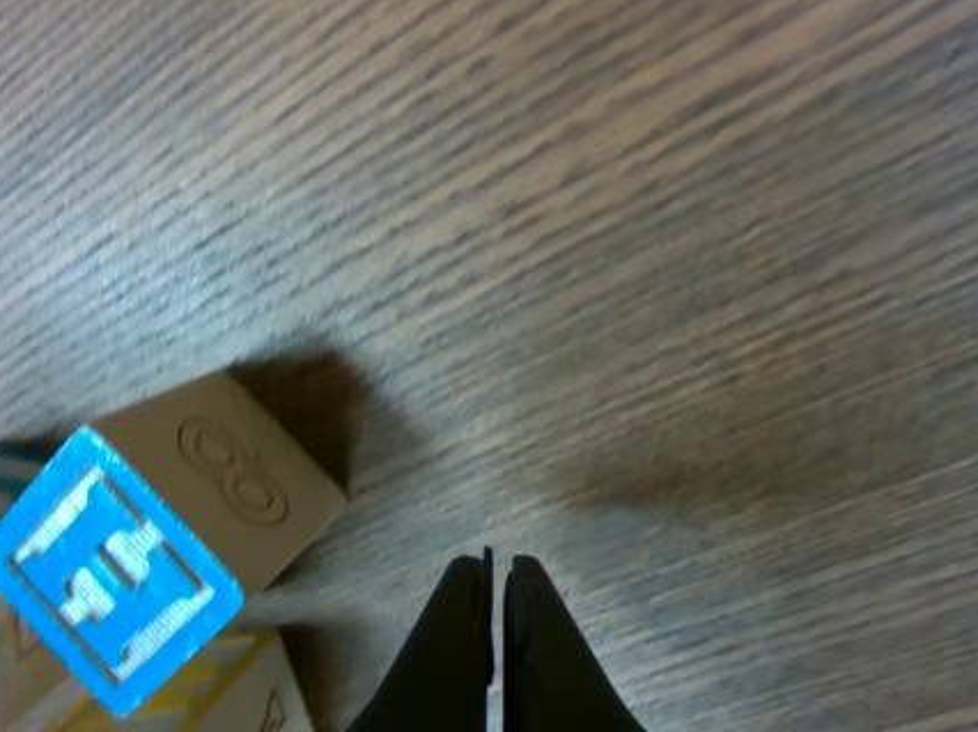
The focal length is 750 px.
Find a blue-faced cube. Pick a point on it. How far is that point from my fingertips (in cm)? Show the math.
Where the fingertips would meet: at (494, 591), depth ≈ 9.5 cm
Blue-faced cube: at (177, 501), depth ≈ 9.1 cm
Forward = object depth − fingertip depth = 9.1 − 9.5 = -0.4 cm
Right of the fingertips ≈ -3.9 cm
Down from the fingertips ≈ -1.2 cm
Distance = √(forward² + right² + down²) = √((-0.4)² + (-3.9)² + (-1.2)²) = 4.1 cm
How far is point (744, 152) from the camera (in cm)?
9.4
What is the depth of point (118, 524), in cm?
9.1
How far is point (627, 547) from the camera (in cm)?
10.8
